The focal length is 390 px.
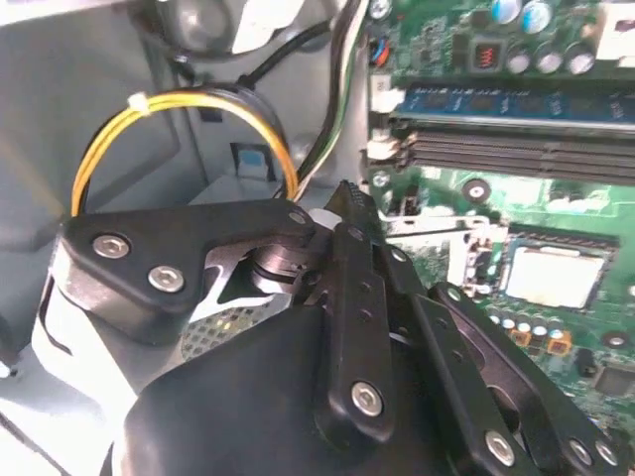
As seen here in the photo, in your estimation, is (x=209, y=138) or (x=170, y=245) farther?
(x=209, y=138)

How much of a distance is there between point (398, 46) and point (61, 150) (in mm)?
141

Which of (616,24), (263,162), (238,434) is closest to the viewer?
(238,434)

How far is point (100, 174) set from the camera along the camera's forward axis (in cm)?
17.6

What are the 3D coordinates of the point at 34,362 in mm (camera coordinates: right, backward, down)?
(-100, -138, 46)

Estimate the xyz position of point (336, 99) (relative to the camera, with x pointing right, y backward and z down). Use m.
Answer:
(0.009, -0.171, -0.059)

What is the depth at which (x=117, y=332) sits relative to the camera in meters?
0.07

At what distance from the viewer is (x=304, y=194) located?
212 mm

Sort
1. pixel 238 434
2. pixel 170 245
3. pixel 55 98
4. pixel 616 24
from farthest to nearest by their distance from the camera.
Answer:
pixel 55 98 > pixel 616 24 > pixel 170 245 > pixel 238 434

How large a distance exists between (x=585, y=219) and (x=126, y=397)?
179 millimetres

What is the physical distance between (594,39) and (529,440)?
0.400 feet

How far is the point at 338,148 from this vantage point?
0.20 metres

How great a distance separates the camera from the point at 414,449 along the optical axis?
7.0 cm

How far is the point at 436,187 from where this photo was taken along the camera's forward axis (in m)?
0.18

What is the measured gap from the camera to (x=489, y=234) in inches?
7.18

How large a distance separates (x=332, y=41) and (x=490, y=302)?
0.497 ft

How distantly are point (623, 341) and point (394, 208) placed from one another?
131 millimetres

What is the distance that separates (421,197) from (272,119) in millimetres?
81

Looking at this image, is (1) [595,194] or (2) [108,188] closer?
(1) [595,194]

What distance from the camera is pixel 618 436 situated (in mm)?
230

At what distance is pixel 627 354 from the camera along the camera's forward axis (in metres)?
0.20

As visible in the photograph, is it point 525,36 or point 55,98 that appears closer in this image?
point 525,36

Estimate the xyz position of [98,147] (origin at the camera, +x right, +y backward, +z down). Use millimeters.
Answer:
(-78, -140, -31)
